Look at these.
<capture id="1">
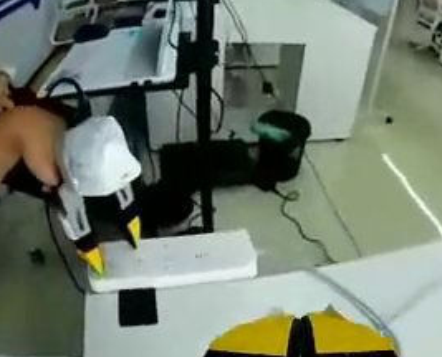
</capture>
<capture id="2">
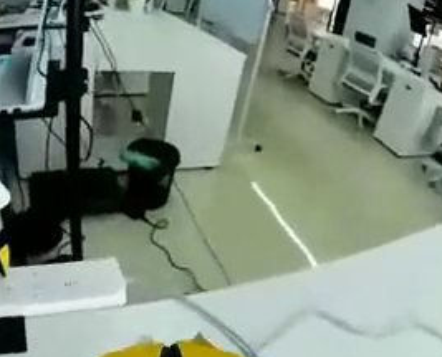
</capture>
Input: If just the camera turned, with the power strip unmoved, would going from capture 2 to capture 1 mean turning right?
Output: no
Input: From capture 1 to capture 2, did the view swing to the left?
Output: no
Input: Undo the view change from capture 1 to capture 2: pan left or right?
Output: left
